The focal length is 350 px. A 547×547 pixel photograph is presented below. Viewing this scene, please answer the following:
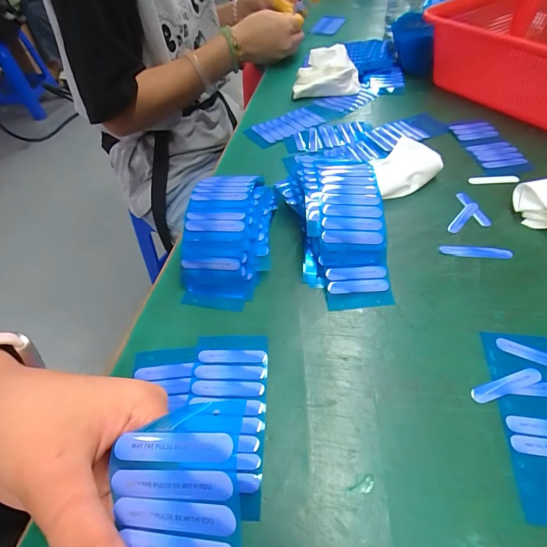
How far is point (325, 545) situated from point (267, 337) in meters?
0.134

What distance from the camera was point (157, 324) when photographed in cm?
28.8

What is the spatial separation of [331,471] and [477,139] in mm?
415

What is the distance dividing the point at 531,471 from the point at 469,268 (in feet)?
0.516

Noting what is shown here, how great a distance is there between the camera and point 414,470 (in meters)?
0.213

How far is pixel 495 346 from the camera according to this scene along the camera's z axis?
258 mm

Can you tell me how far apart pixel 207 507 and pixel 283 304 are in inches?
7.14

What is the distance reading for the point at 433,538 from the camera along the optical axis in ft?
0.628

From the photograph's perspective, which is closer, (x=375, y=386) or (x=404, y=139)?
(x=375, y=386)

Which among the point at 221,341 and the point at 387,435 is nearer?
the point at 387,435

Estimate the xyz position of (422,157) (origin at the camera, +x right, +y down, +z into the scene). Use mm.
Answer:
(162, -126, 376)

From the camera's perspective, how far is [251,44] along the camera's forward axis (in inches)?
22.56

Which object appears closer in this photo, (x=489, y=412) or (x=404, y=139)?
(x=489, y=412)

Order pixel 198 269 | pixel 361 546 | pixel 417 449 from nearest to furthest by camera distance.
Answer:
1. pixel 361 546
2. pixel 417 449
3. pixel 198 269

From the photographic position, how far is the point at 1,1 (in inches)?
65.93

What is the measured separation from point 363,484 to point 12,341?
0.219 m

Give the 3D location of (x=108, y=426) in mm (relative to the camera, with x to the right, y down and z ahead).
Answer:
(-73, 68, 153)

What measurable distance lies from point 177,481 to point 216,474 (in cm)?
1.6

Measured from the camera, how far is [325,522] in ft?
0.650

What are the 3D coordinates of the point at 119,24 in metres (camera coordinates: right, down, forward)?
(-0.215, -0.347, 0.482)

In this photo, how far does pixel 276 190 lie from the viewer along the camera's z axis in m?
0.360

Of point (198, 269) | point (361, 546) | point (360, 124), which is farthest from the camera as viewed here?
point (360, 124)

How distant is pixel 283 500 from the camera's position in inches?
8.09
